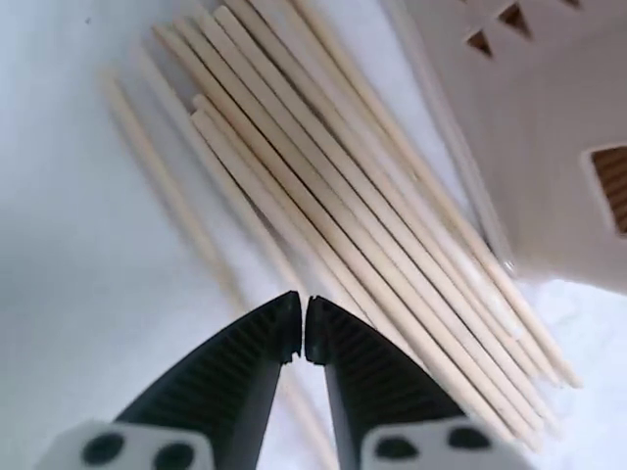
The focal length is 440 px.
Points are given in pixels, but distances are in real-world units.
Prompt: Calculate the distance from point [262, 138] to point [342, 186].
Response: Approximately 31 millimetres.

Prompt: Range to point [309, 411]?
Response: Roughly 152 millimetres from the viewpoint.

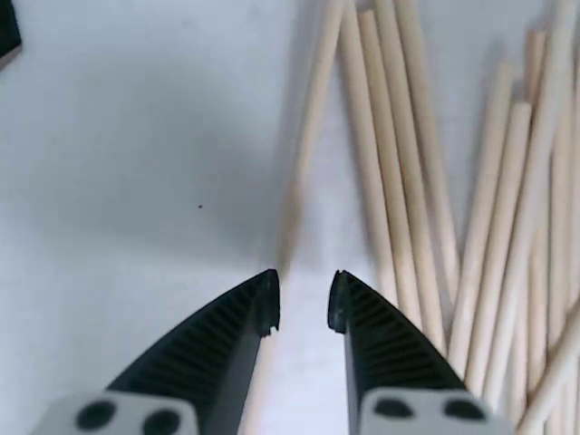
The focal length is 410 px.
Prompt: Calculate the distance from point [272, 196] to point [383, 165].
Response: Approximately 35 millimetres.

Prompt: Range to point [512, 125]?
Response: Roughly 125 millimetres from the viewpoint.

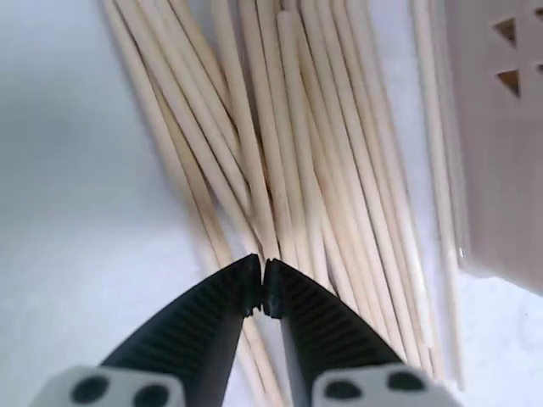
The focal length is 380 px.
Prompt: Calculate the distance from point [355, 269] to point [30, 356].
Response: Approximately 123 millimetres.

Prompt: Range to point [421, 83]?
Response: Roughly 156 millimetres from the viewpoint.

